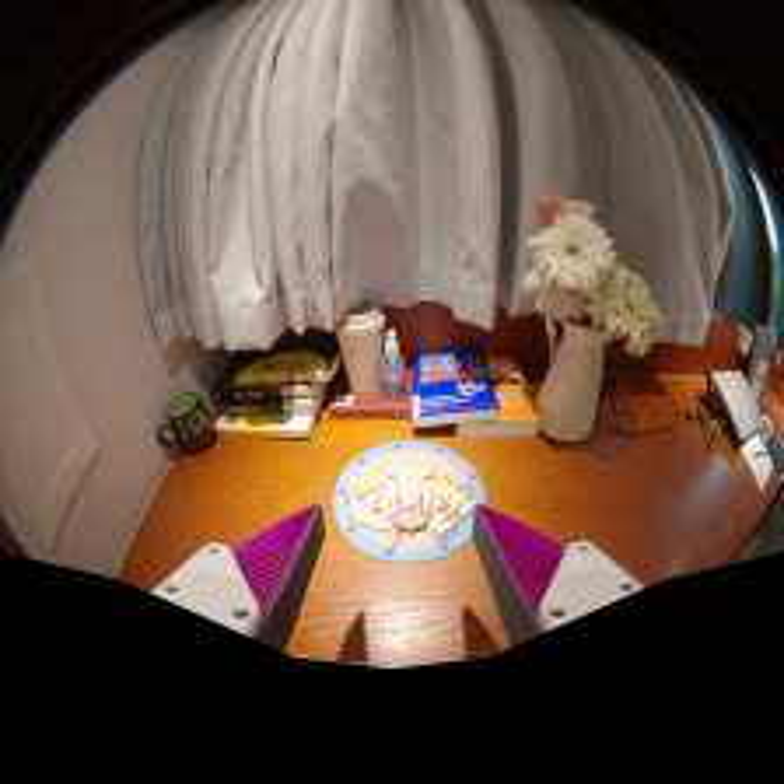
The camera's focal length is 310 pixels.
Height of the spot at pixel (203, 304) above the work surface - 27.2 cm
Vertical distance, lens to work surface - 37.9 cm
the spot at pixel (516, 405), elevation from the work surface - 3.7 cm
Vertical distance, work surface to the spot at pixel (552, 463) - 0.0 cm
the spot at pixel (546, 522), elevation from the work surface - 0.0 cm
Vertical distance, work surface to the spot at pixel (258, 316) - 24.0 cm
